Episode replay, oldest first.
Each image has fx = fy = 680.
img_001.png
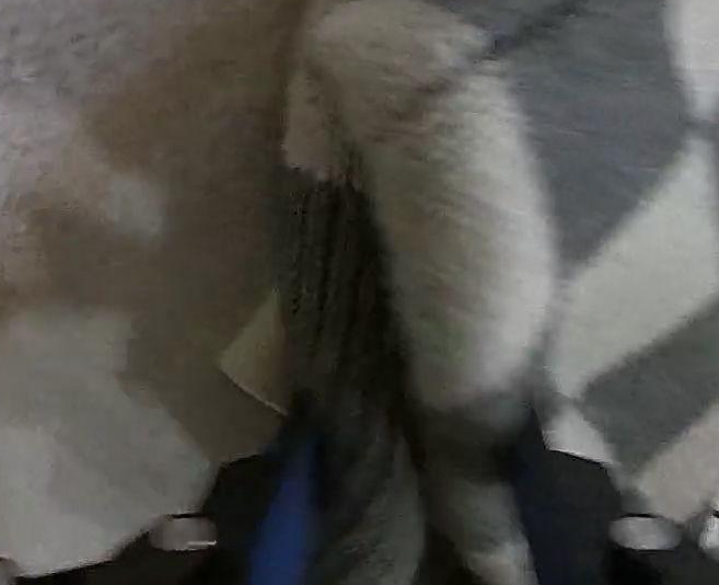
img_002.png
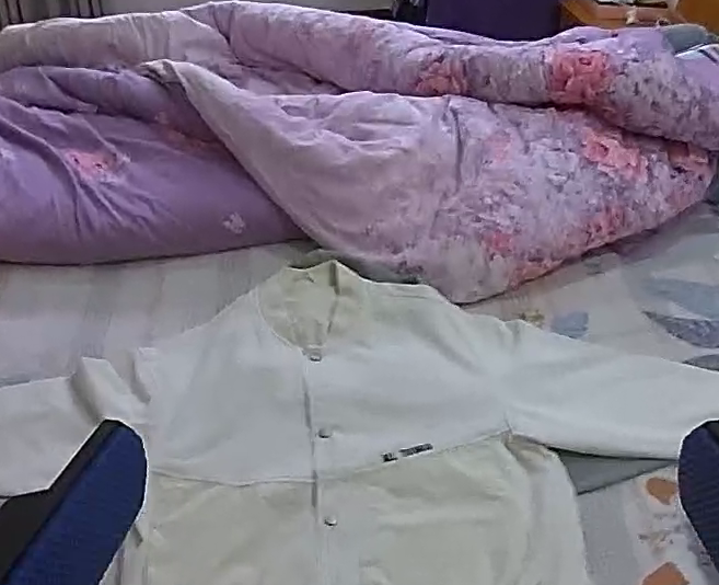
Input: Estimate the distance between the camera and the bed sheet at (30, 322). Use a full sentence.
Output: In this image, the depth of the bed sheet at (30, 322) is roughly 97.6 centimetres.
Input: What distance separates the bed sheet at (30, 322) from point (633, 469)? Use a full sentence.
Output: As the crow flies, the bed sheet at (30, 322) to point (633, 469) is 90.6 centimetres.
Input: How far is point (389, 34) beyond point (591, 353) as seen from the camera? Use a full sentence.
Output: The offset in depth of point (389, 34) relative to point (591, 353) is 45.2 centimetres.
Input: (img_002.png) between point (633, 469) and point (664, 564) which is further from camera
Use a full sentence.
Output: Checking point (633, 469) against point (664, 564), the farther from the camera turns out to be point (633, 469).
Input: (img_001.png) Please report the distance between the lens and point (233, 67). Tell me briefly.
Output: The distance from the camera to point (233, 67) is 13.2 centimetres.
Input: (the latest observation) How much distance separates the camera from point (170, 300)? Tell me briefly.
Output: Point (170, 300) is at a depth of 101.8 centimetres.
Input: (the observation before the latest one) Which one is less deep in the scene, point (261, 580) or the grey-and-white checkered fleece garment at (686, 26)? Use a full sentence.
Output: Comparing how far point (261, 580) and the grey-and-white checkered fleece garment at (686, 26) are from the camera, the nearer is point (261, 580).
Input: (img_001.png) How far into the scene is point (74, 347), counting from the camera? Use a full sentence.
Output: The distance from the camera to point (74, 347) comes out to 13.5 centimetres.
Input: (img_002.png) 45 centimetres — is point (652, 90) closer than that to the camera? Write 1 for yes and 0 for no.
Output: 0
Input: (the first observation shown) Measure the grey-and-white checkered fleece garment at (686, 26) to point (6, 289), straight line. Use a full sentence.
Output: The real-world distance between the grey-and-white checkered fleece garment at (686, 26) and point (6, 289) is approximately 14.6 centimetres.
